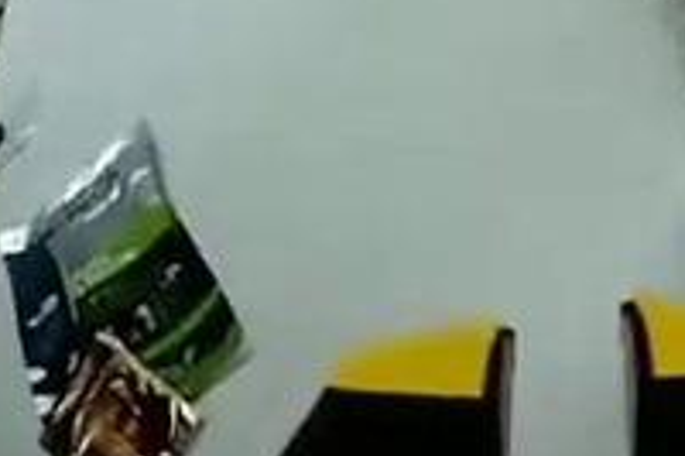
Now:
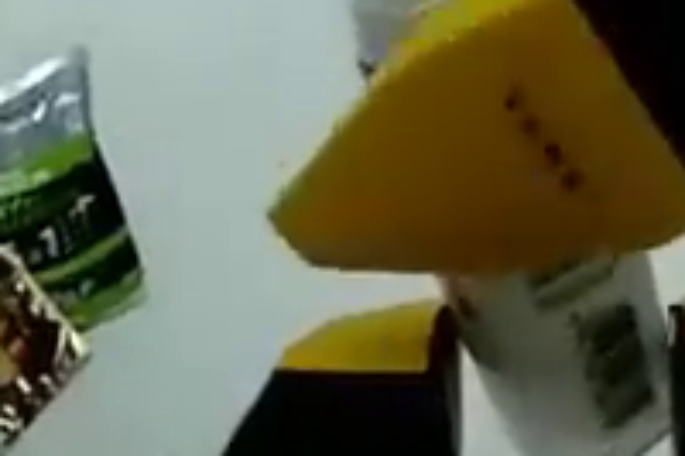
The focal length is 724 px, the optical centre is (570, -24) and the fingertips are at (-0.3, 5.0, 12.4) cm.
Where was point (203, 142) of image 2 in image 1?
[279, 188]
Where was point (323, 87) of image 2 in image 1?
[386, 109]
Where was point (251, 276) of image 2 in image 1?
[343, 310]
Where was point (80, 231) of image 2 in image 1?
[174, 301]
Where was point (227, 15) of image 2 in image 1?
[280, 59]
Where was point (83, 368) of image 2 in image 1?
[199, 436]
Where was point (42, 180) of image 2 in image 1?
[129, 259]
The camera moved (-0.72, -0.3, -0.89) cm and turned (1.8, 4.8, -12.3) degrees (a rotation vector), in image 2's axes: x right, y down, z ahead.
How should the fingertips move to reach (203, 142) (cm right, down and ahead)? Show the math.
Match in image 1: (279, 188)
Lens distortion: too large to triangulate
Estimated depth ≈ 26.6 cm
Right of the camera ≈ -15.1 cm
Down from the camera ≈ 6.8 cm
Offset = (right, down, depth) − fingertips = (-15.1, 6.8, 26.6) − (-0.3, 5.0, 12.4) = (-14.8, 1.8, 14.2) cm
Between the fingers? no
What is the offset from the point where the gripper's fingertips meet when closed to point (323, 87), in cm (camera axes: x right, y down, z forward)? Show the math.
Match in image 1: (386, 109)
Lens distortion: too large to triangulate
Estimated depth ≈ 29.1 cm
Right of the camera ≈ -10.4 cm
Down from the camera ≈ 4.7 cm
Offset = (right, down, depth) − fingertips = (-10.4, 4.7, 29.1) − (-0.3, 5.0, 12.4) = (-10.1, -0.3, 16.7) cm
Between the fingers? no
